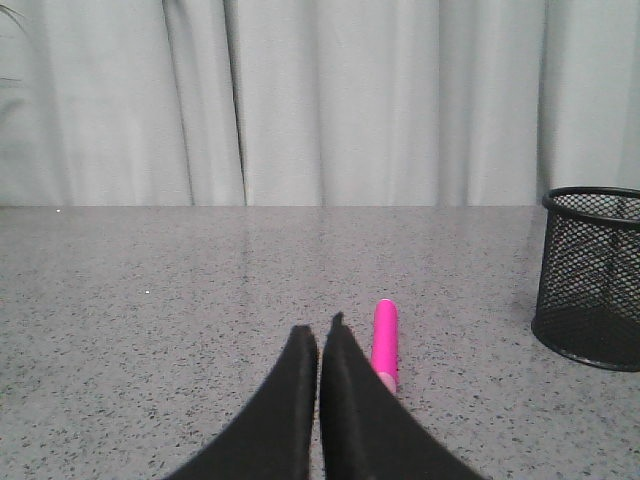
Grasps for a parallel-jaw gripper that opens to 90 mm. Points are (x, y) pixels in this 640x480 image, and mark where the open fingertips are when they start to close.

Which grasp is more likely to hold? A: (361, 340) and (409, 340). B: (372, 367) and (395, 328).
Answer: A

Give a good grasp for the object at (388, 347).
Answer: [[355, 345], [414, 350]]

